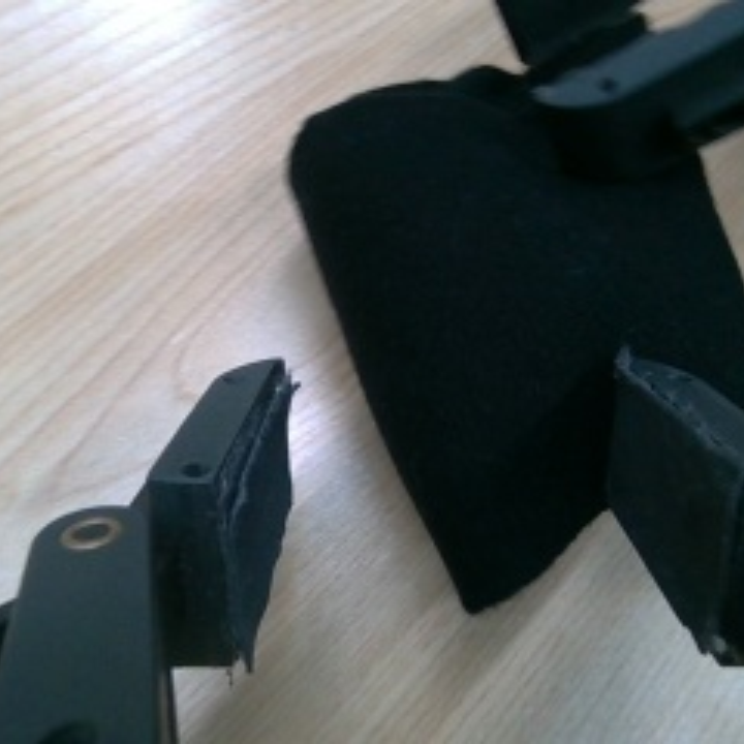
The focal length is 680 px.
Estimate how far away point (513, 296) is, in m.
0.114
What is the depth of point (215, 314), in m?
0.138
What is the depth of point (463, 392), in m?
0.113
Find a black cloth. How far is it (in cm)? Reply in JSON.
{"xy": [506, 268], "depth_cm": 11.4}
